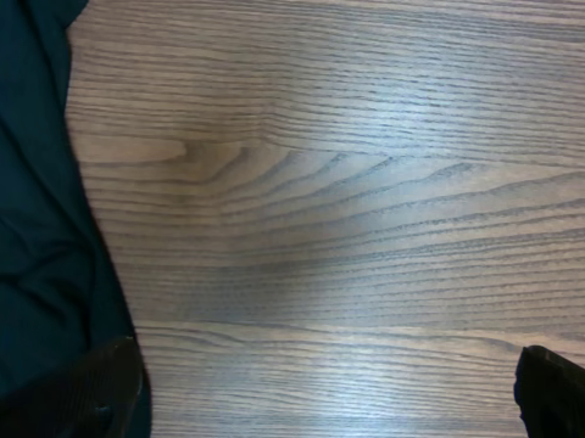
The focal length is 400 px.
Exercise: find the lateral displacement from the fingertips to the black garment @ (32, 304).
left 19.2 centimetres

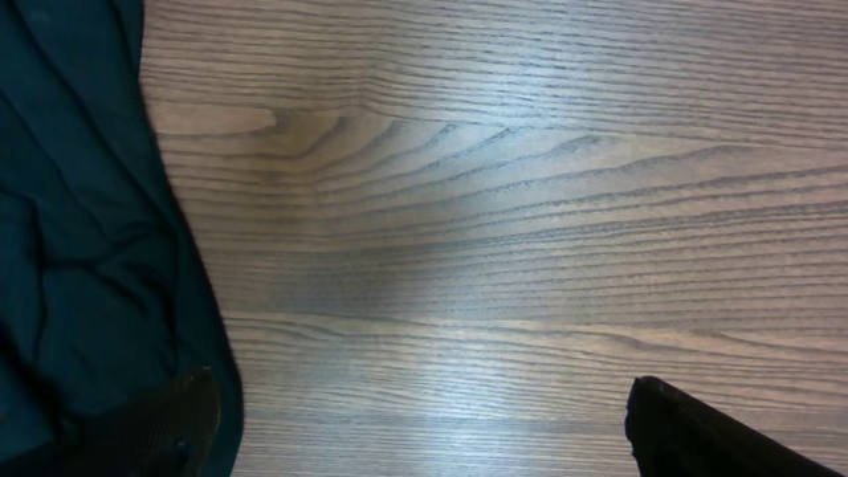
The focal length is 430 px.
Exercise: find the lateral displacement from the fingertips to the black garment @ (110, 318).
left 18.7 centimetres

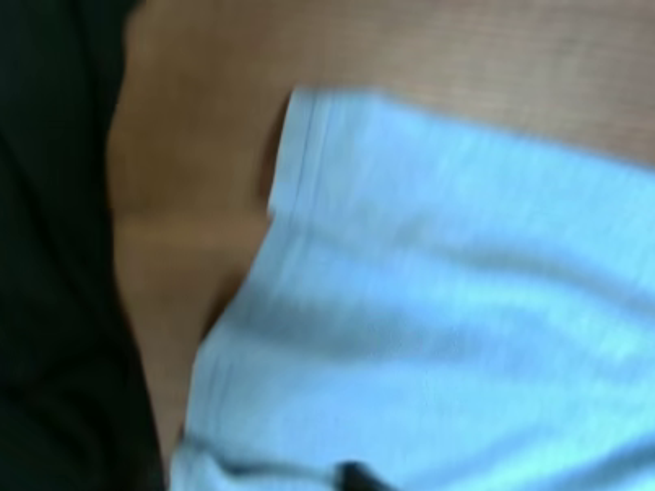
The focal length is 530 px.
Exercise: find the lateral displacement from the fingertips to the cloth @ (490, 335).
right 9.7 centimetres

